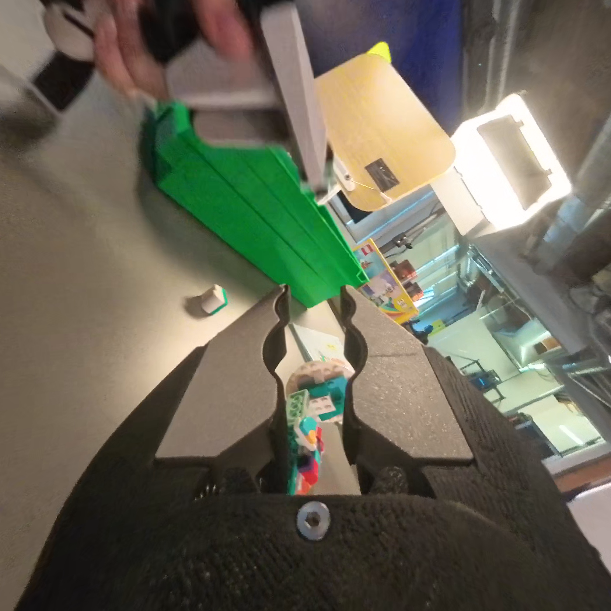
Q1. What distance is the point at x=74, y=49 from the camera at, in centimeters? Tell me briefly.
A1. The distance between the lens and the point at x=74, y=49 is 16.1 centimeters.

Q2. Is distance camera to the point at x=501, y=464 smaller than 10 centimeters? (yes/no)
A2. yes

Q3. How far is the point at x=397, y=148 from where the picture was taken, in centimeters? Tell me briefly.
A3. From where the picture was taken, the point at x=397, y=148 is about 60.5 centimeters away.

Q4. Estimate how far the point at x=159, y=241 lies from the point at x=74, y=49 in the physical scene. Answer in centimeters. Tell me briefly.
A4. Taking depth into account, the point at x=74, y=49 and the point at x=159, y=241 are 10.8 centimeters apart.

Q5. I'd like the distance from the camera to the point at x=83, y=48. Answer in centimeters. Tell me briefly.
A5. The z-distance from the camera to the point at x=83, y=48 is 16.2 centimeters.

